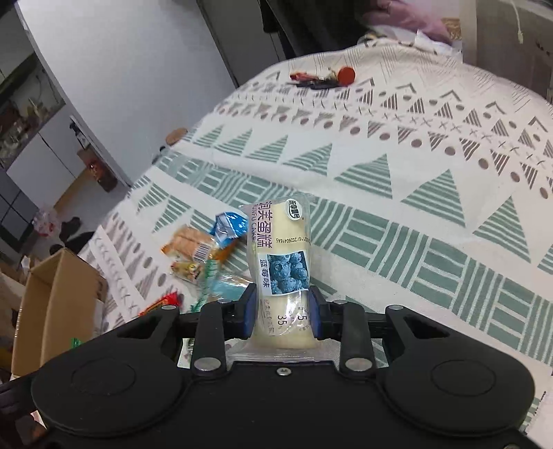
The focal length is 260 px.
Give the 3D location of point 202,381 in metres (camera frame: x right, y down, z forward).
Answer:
(-0.019, 0.036, 0.050)

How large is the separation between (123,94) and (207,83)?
55.4 centimetres

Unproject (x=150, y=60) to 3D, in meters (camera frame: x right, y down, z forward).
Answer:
(-0.732, -0.910, 1.052)

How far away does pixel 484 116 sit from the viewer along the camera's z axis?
0.908ft

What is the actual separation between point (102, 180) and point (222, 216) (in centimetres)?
168.6

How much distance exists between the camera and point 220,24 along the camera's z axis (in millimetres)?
1147

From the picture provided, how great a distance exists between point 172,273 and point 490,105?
544mm

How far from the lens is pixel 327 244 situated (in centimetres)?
25.0

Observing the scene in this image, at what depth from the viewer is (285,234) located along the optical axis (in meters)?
0.134

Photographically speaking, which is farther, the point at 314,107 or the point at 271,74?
the point at 271,74

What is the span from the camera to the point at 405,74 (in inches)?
15.86

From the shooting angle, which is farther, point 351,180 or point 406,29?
point 406,29

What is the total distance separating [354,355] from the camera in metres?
0.060

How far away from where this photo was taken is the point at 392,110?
35.5 cm

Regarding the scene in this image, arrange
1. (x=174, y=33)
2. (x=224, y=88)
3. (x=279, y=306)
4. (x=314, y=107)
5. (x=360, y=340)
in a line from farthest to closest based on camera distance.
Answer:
(x=224, y=88) → (x=174, y=33) → (x=314, y=107) → (x=279, y=306) → (x=360, y=340)

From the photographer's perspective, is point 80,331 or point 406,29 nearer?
point 80,331

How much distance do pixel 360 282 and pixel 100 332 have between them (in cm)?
35.5

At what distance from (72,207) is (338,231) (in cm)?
236.7

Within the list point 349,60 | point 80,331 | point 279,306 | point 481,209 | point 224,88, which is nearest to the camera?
point 279,306

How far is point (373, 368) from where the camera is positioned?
0.177 feet

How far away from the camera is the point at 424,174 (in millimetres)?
256

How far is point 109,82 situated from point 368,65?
1247mm

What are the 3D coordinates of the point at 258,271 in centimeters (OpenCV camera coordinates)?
(-1.3, 2.3, 13.1)
